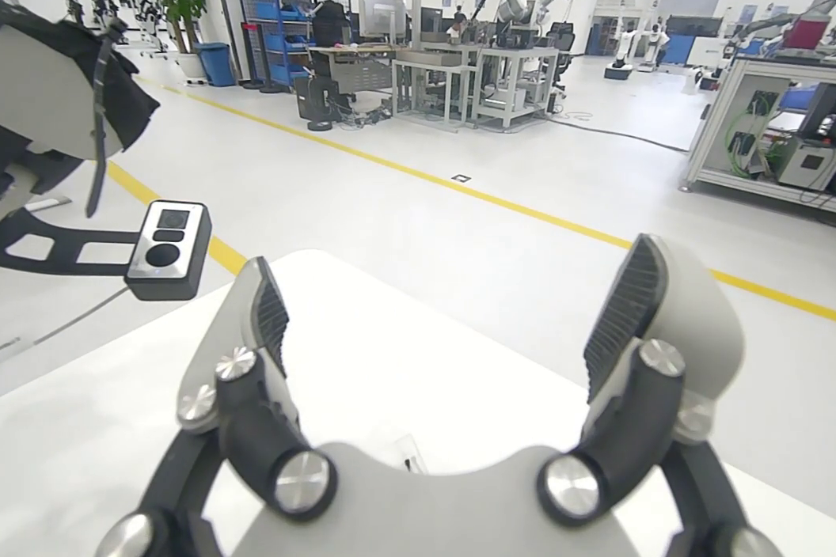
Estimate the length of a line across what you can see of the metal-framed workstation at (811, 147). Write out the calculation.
Actual size ≈ 84.6 cm
Edges: (799, 204), (830, 65)
Size in the image = √((830 − 799)² + (204 − 65)²) = 142 px
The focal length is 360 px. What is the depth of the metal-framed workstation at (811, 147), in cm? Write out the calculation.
Distance from the camera = focal length × actual size / size in the image = 360 × 84.6 / 142 = 214.5 cm
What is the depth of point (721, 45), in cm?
529.4
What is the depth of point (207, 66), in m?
4.70
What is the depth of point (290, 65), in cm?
462.3
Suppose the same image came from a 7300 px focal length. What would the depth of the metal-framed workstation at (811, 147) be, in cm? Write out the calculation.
Distance from the camera = focal length × actual size / size in the image = 7300 × 84.6 / 142 = 4349.2 cm
